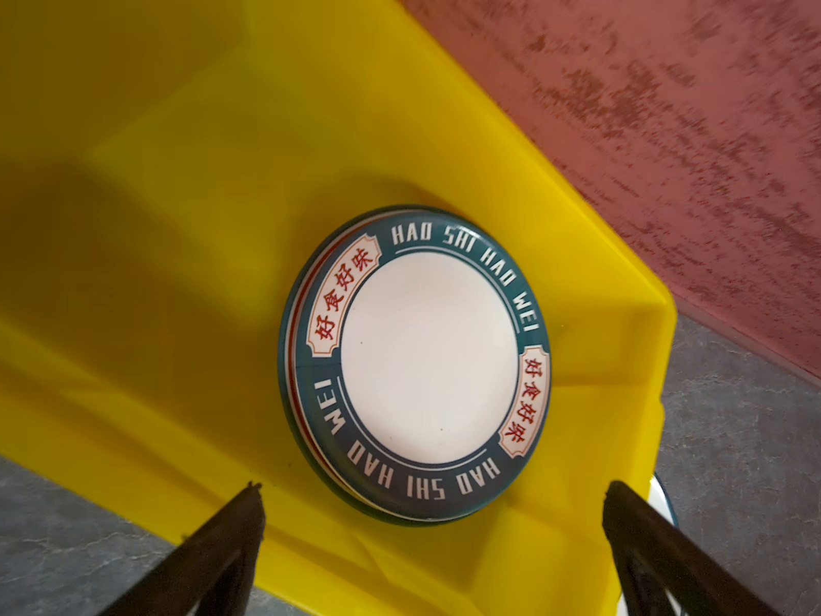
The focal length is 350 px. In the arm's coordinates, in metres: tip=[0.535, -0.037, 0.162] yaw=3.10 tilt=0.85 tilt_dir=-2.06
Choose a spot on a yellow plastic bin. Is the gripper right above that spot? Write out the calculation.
Yellow plastic bin: at (169, 139)
Going straight down, the gripper lands at: (343, 460)
Error right in the image ≈ -0.110 m
Error up in the image ≈ 0.177 m
Image right, in the arm's axes = (cos(yaw), sin(yaw)) = (cos(3.10), sin(3.10)) = (-0.999, 0.042)
Image up, in the arm's axes = (-sin(yaw), cos(yaw)) = (-0.042, -0.999)
Move = error right × image right + error up × image up = -0.110 × (-0.999, 0.042) + 0.177 × (-0.042, -0.999) = (0.102, -0.181) m
New position = tip + move = (0.535, -0.037) + (0.102, -0.181) = (0.637, -0.218) m
Length of the move = √(0.102² + (-0.181)²) = 0.208 m
Lined up (within 0.02 m)? 0.208 ≥ 0.02, so no
